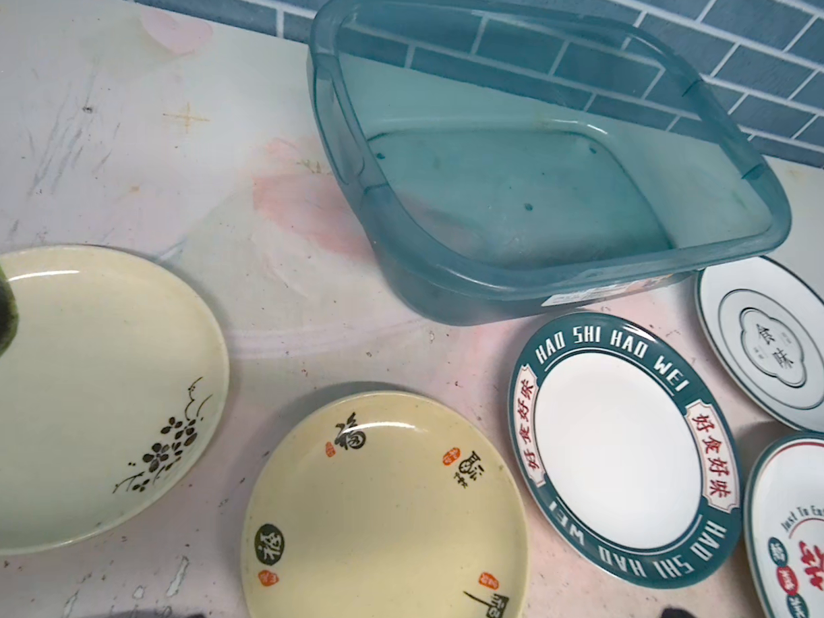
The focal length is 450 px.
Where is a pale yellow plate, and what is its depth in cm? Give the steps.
Location: (384, 527)
Endpoints: (241, 560), (526, 551)
Apparent size = sqrt((526 - 241)**2 + (560 - 551)**2) = 285 px
Actual size ~ 14.8 cm
Distance = focal length * actual size / apparent size = 450 * 14.8 / 285 = 23.4 cm
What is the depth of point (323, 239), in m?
0.323
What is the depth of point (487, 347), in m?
0.327
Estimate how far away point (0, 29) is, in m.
0.320
